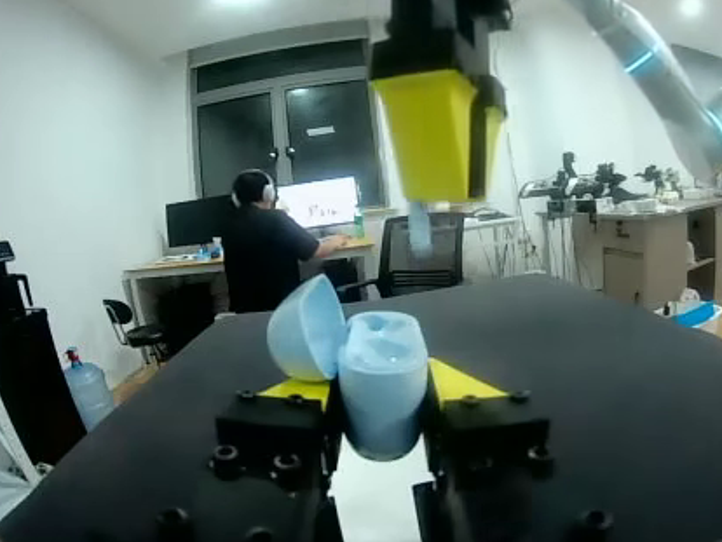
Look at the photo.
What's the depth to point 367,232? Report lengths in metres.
about 2.399 m

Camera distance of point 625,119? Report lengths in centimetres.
about 244.0 cm

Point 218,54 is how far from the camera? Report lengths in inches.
about 101.2 in

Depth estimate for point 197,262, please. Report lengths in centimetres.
about 205.7 cm

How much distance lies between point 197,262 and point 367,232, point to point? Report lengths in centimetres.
about 109.7 cm

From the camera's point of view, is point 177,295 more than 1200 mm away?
yes

